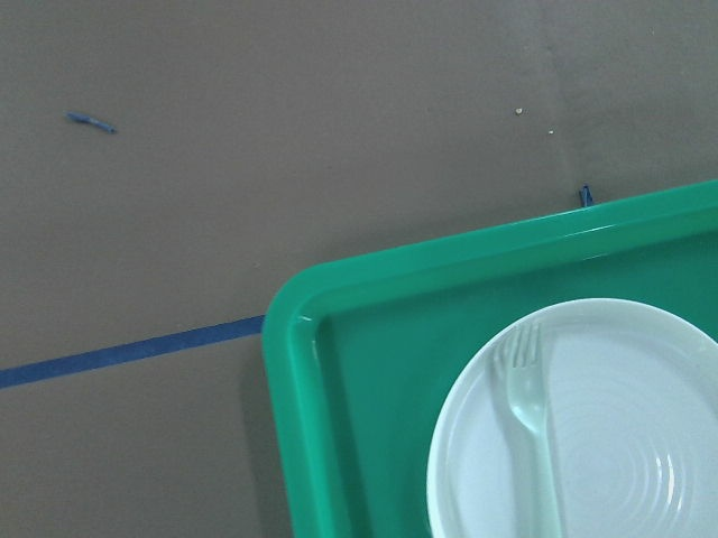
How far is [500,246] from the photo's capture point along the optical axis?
0.881 feet

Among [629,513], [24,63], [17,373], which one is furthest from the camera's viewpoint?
[24,63]

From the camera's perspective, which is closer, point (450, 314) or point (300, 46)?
point (450, 314)

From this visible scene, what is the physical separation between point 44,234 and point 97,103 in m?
0.084

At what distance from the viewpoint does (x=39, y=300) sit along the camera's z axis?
11.72 inches

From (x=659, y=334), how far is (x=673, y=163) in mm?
110

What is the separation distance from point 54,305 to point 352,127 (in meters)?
0.201

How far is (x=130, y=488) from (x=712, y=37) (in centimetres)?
44.1

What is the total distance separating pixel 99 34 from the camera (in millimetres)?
317

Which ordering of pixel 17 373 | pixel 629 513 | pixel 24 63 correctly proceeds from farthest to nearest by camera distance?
pixel 24 63
pixel 17 373
pixel 629 513

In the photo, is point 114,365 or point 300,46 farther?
point 300,46

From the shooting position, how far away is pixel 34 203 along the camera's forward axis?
30.5cm

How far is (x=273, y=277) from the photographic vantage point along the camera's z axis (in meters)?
0.302

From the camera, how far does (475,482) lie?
26.6 centimetres

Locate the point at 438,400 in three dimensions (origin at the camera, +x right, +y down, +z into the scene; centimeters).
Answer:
(4.3, 7.0, 28.5)

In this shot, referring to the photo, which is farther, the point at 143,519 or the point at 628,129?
the point at 628,129

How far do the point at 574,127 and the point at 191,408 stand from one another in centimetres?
27.9

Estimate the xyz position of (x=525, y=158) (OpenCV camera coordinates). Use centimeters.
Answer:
(9.9, -6.8, 31.1)

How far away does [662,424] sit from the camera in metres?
0.275

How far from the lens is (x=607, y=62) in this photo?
0.322 m

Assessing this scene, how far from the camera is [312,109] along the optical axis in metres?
0.316

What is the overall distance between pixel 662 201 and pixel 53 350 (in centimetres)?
34.3

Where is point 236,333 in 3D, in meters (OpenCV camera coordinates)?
(-0.070, 0.035, 0.297)
